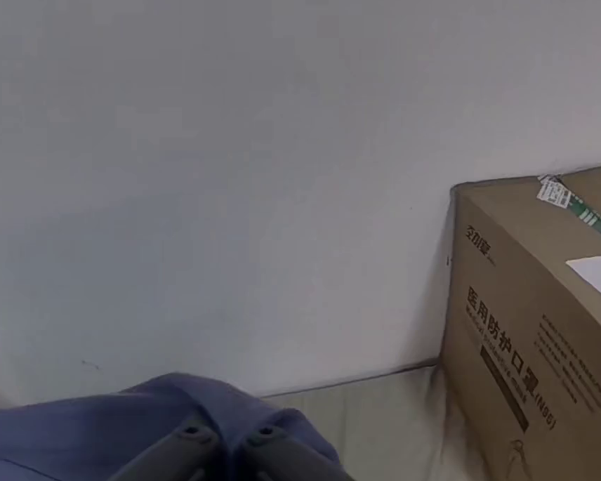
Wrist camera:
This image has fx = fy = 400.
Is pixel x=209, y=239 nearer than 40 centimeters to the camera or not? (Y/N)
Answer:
N
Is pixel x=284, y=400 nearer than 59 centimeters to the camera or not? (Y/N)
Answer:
N
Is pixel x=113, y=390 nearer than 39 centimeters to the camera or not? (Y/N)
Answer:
N
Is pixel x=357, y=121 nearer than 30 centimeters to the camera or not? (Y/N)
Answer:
N
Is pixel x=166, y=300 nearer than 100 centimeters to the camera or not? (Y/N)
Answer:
Y
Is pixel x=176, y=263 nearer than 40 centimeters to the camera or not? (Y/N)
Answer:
N
